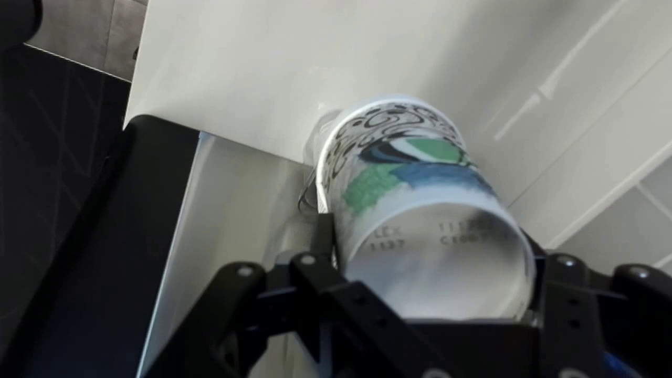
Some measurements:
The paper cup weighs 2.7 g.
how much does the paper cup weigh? The paper cup weighs 2.7 g.
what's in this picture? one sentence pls A black gripper is holding a patterned paper cup upside down or tilted near a white surface and a metallic panel.
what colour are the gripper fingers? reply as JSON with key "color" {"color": "black"}
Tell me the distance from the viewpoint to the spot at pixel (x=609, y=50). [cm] 48.7
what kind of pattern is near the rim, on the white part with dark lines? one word Swirls
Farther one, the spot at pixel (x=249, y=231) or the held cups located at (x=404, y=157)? spot at pixel (x=249, y=231)
